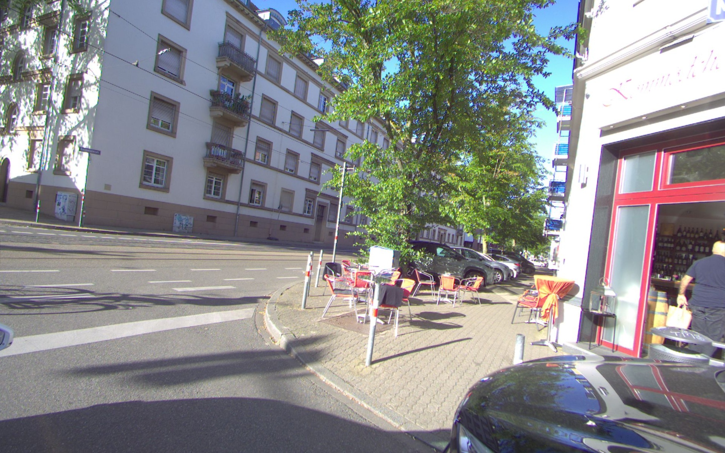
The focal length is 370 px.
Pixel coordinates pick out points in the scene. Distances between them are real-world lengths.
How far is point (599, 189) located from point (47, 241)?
1480 centimetres

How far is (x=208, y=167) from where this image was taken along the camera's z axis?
949 inches

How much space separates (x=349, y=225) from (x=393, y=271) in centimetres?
3182

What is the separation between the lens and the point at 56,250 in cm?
1009

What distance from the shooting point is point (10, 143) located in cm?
2278

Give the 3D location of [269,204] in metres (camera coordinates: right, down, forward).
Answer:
(-7.68, -2.53, 30.04)

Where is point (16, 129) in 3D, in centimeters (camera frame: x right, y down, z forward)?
(-2085, -619, 2234)

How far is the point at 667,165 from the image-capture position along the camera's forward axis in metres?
5.28

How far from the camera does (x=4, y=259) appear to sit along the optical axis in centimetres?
802

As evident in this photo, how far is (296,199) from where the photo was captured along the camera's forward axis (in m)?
33.0

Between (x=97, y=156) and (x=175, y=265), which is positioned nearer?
(x=175, y=265)

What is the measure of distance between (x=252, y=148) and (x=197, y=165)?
5000 millimetres

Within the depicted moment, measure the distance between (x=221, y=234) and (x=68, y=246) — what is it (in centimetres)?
1497

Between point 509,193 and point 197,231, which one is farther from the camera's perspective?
point 509,193

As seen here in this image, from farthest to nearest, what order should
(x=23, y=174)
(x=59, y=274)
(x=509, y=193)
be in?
(x=509, y=193)
(x=23, y=174)
(x=59, y=274)

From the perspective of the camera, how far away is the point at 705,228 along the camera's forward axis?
1135 centimetres

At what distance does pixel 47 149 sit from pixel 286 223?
16.2m

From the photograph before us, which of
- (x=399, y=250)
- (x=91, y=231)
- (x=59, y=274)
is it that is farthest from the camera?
(x=91, y=231)

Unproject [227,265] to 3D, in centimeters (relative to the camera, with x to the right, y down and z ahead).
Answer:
(-439, 91, 1199)

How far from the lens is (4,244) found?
32.2 feet

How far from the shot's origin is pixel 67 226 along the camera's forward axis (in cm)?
1700

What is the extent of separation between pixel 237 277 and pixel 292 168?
2344cm

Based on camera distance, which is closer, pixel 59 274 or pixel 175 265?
pixel 59 274
